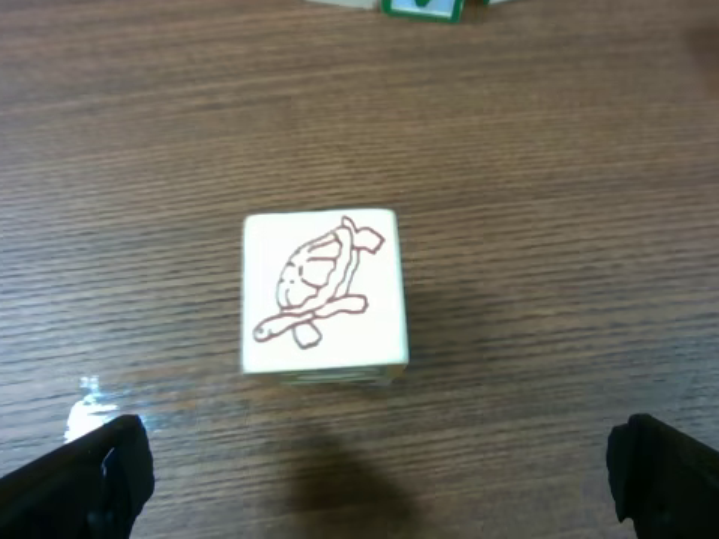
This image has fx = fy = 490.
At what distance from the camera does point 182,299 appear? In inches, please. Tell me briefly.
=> The camera is 6.0 inches from point 182,299.
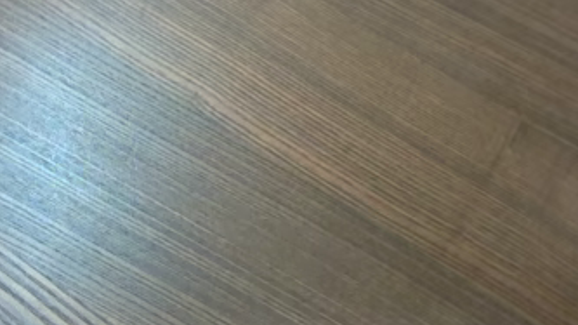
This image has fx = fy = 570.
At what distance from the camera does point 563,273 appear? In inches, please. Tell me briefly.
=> The camera is 12.5 inches from point 563,273.
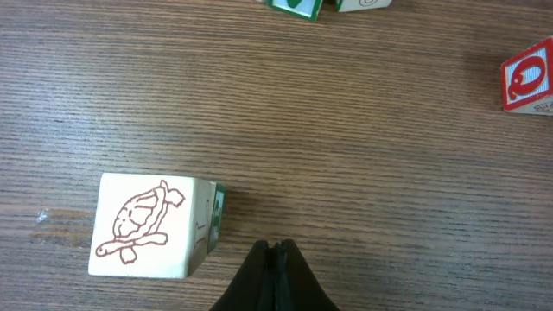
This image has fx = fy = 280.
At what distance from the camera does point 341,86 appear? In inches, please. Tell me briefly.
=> The camera is 6.2 inches from point 341,86.
